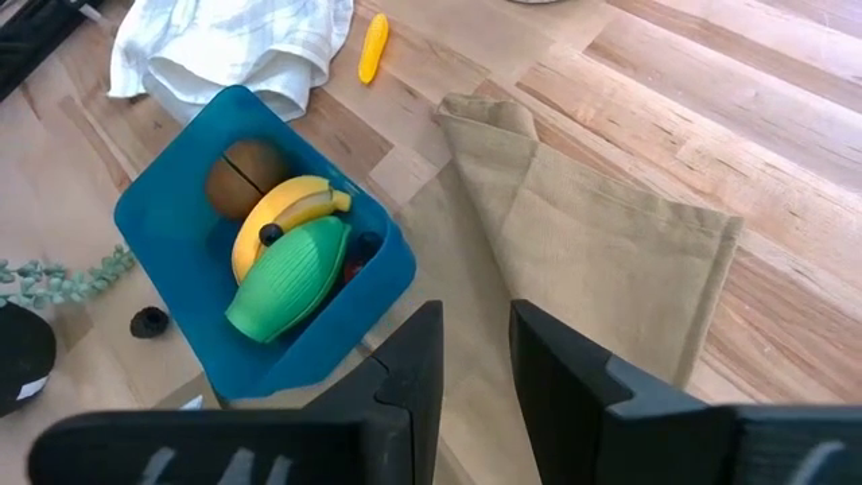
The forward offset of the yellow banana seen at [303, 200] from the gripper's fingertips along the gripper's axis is 18.5 centimetres.
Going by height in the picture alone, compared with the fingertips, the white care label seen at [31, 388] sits lower.
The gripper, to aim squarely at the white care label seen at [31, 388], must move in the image down.
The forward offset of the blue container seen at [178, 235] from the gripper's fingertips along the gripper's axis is 20.6 centimetres.
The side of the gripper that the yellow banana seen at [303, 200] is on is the left.
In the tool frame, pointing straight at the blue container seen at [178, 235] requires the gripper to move down.
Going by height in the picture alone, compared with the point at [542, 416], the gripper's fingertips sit higher.
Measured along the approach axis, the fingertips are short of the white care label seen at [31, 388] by 17.4 centimetres.
